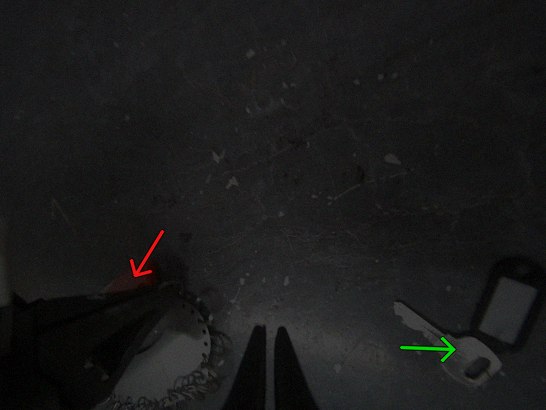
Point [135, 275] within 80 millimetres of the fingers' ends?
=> no
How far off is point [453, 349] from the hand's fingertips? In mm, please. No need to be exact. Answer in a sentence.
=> Distance is 112 millimetres.
